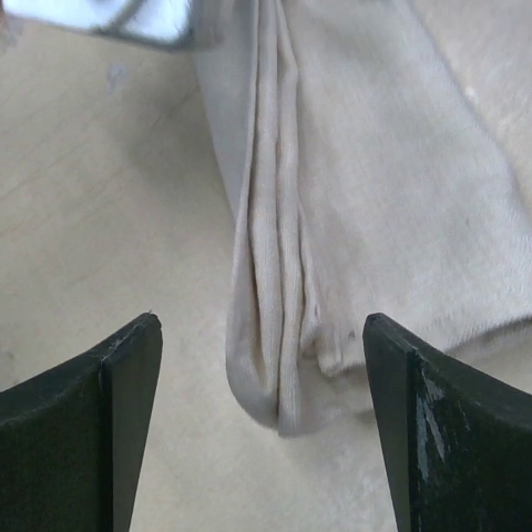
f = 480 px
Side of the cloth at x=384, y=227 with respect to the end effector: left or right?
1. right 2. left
1. right
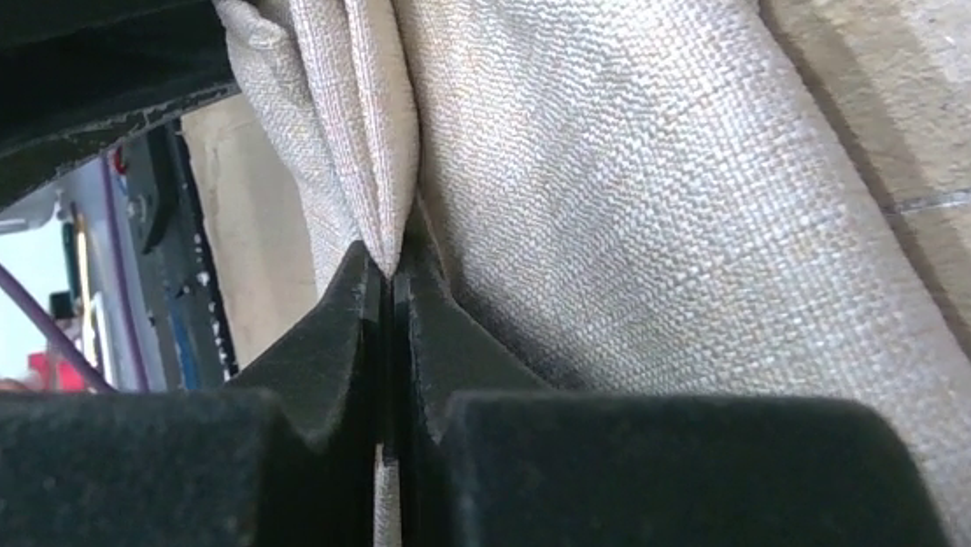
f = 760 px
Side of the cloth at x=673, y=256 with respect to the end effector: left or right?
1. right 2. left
1. right
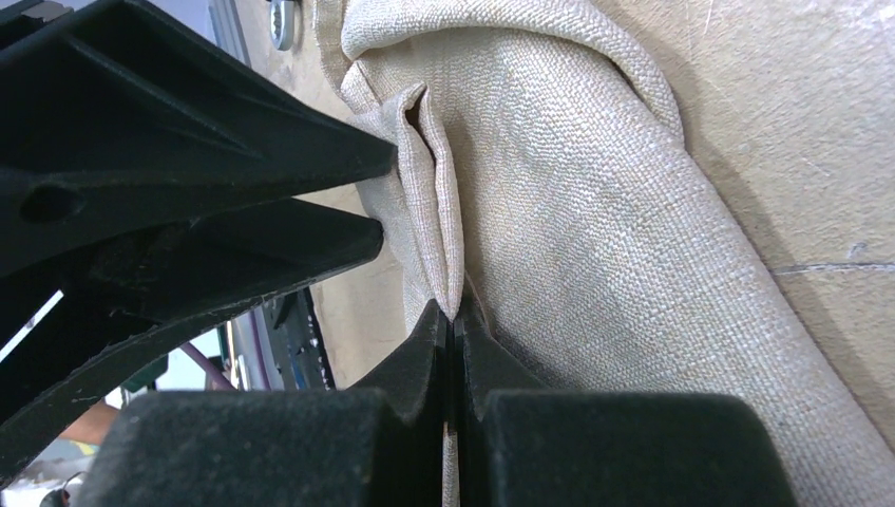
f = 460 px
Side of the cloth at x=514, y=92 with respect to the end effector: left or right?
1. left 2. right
2. right
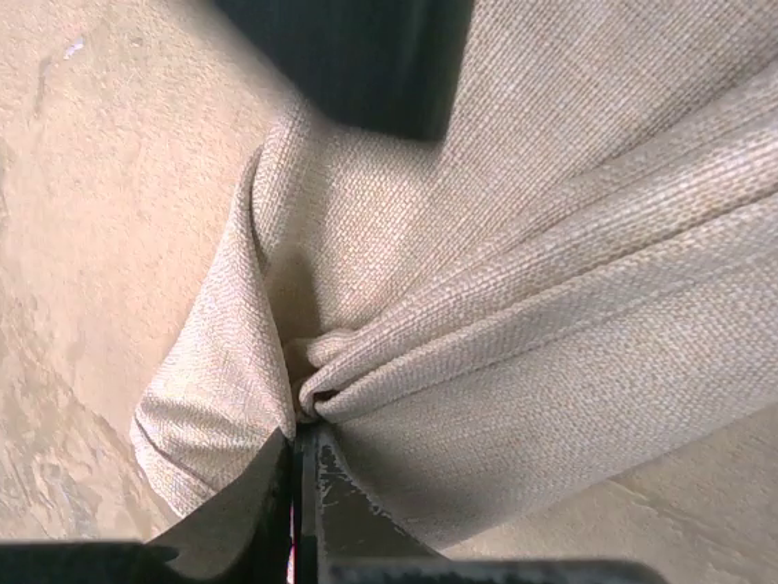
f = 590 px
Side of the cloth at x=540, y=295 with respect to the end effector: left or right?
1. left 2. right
2. right
